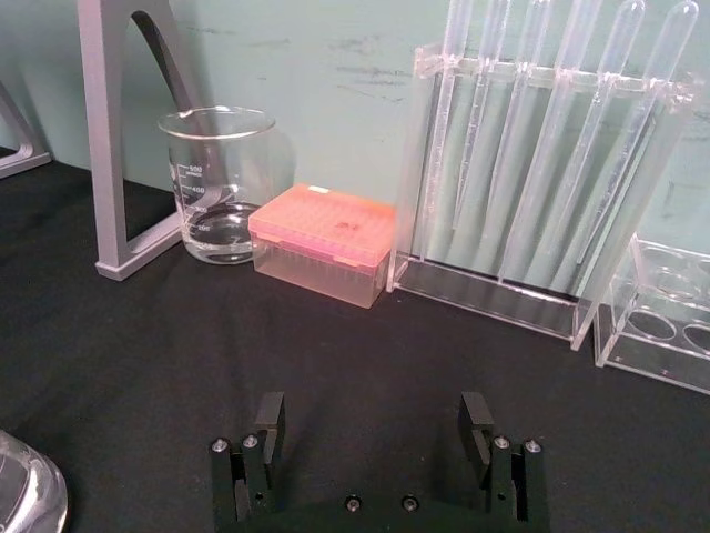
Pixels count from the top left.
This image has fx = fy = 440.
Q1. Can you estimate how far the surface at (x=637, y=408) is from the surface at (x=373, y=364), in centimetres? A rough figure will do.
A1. about 17 cm

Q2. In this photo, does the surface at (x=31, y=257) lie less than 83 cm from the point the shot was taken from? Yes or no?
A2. yes

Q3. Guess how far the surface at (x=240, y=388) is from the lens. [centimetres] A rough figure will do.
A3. about 28 cm

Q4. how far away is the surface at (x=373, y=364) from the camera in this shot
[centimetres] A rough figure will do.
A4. about 30 cm

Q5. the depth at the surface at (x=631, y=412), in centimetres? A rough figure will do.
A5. about 27 cm

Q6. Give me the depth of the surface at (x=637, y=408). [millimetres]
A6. about 275 mm

